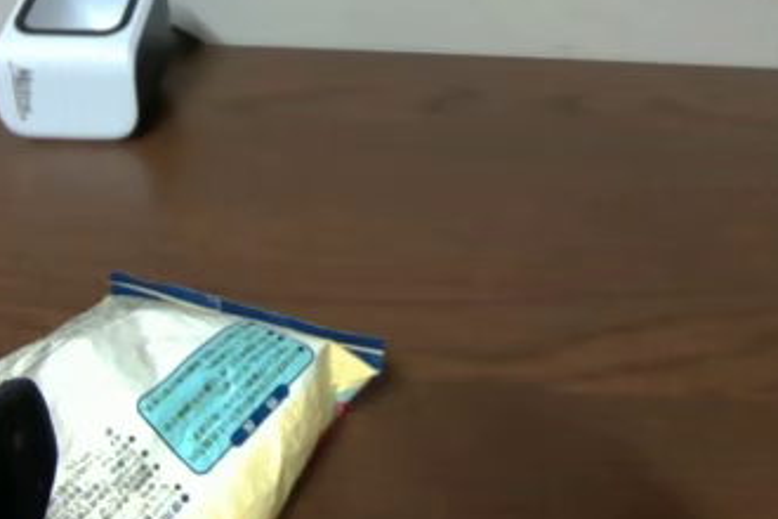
- In this wrist-cam shot, is the white barcode scanner on the left or the right side of the fingers?
1. right
2. left
- 2
- distance left right from fingers to the packet seen at (x=199, y=388)?
1. 0.077 m right
2. 0.077 m left
- 2
- How far to go forward till I'm level with the white barcode scanner?
1. 0.169 m
2. 0.078 m
3. 0.366 m
4. 0.790 m
- 3
